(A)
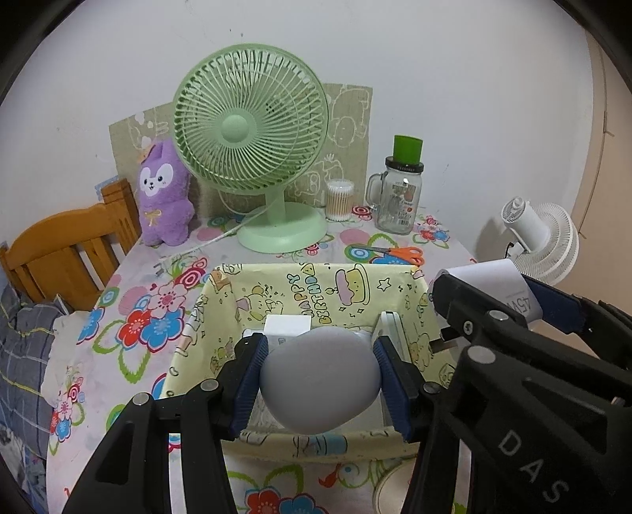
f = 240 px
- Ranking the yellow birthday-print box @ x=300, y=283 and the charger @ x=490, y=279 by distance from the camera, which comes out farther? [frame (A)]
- the yellow birthday-print box
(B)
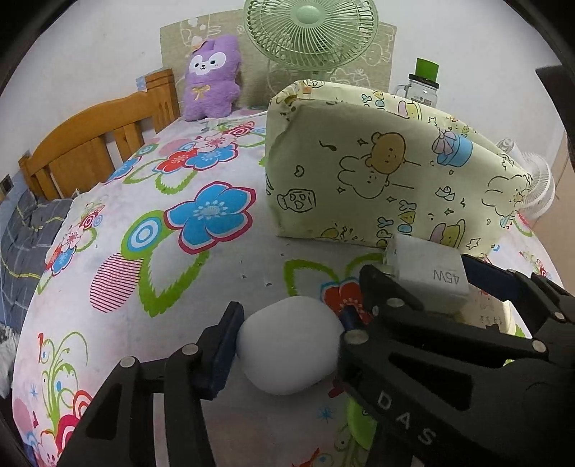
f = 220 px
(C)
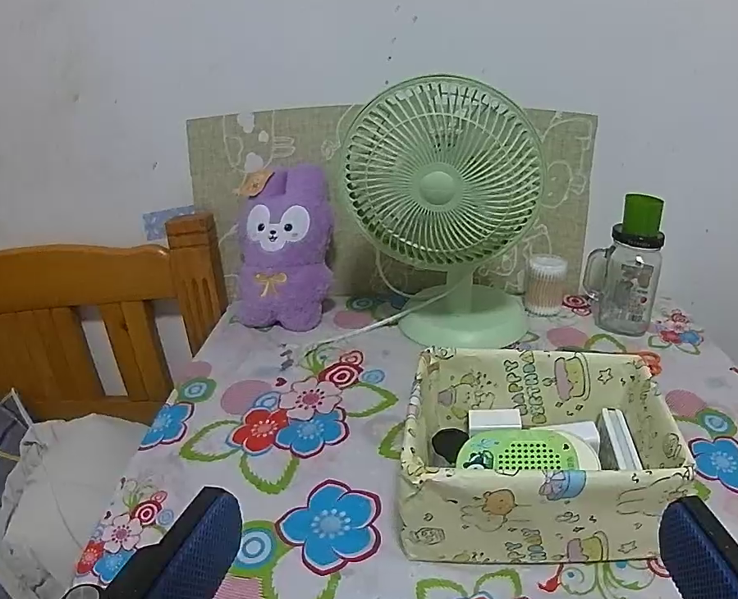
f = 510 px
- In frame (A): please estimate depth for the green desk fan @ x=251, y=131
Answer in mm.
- 237 mm
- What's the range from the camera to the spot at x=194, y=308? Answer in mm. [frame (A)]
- 172 mm
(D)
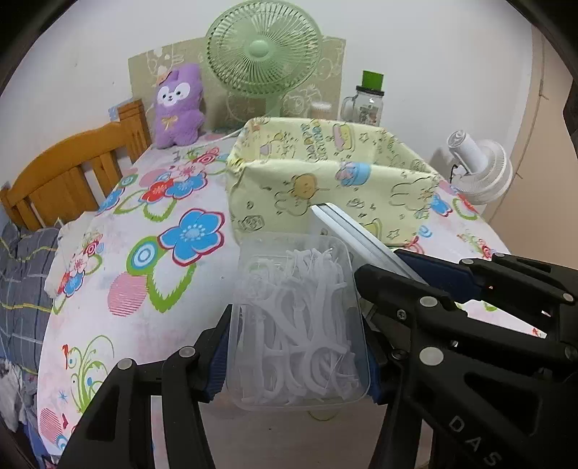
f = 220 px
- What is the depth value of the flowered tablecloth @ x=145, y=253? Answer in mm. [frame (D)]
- 220 mm
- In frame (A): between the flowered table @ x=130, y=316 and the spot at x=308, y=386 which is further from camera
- the flowered table @ x=130, y=316
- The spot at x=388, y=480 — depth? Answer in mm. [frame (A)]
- 142 mm
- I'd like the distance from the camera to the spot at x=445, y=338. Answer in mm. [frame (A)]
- 90 mm
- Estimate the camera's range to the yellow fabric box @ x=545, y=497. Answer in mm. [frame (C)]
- 278 mm
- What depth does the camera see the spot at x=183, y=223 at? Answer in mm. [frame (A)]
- 419 mm
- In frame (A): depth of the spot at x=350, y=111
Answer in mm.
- 418 mm
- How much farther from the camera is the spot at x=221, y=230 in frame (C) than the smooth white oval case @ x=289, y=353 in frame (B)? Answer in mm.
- 659 mm
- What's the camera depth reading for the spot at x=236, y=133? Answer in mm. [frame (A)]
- 237 mm
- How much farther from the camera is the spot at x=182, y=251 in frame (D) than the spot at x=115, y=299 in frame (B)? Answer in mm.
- 101 mm
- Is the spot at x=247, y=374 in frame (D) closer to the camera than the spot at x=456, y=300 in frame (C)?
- yes
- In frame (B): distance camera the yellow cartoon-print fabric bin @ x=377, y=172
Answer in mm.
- 107 mm
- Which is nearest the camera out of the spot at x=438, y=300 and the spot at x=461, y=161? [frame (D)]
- the spot at x=438, y=300
